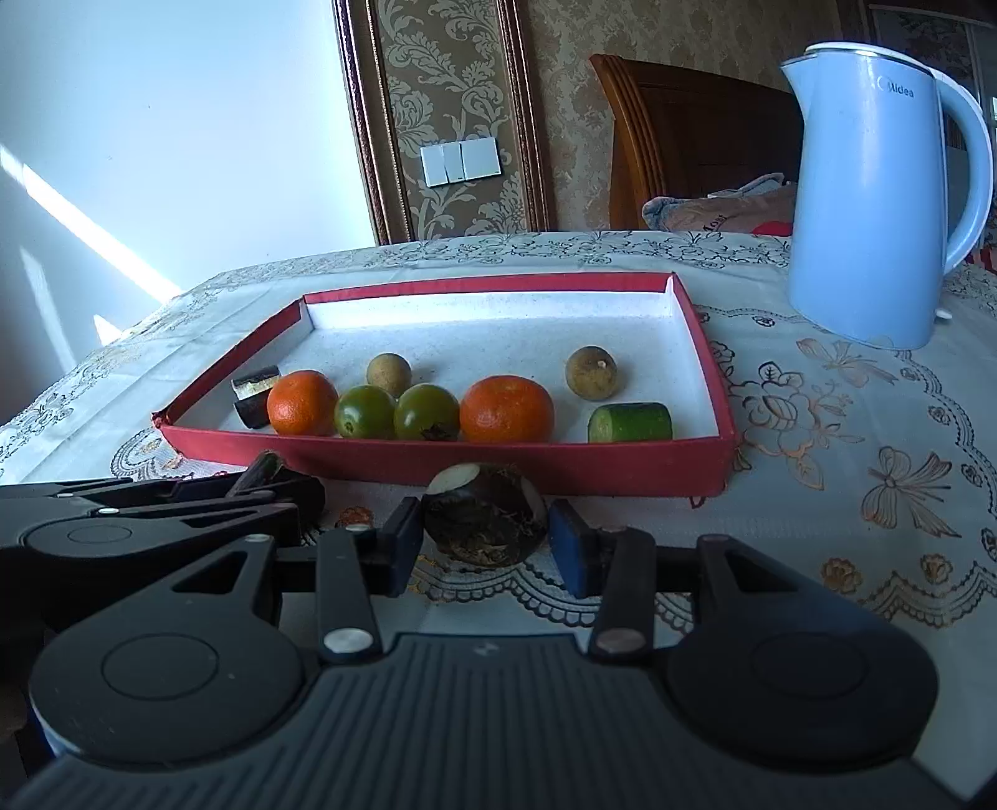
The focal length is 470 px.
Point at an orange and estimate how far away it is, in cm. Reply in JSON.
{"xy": [500, 409], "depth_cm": 20.9}
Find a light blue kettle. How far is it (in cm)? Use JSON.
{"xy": [860, 271], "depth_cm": 25.2}
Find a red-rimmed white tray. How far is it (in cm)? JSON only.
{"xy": [458, 330], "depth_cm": 35.3}
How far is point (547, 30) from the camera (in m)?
0.896
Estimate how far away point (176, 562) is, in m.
0.086
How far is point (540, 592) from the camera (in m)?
0.159
